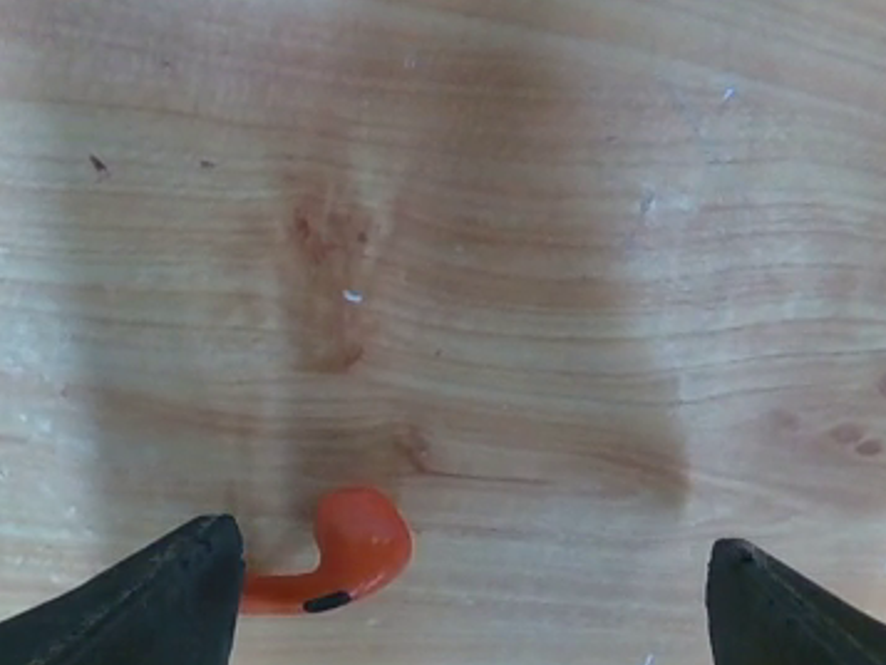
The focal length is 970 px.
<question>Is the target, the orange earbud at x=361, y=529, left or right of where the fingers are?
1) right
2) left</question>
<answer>2)</answer>
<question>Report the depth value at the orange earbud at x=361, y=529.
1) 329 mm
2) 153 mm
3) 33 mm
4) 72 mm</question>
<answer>2)</answer>
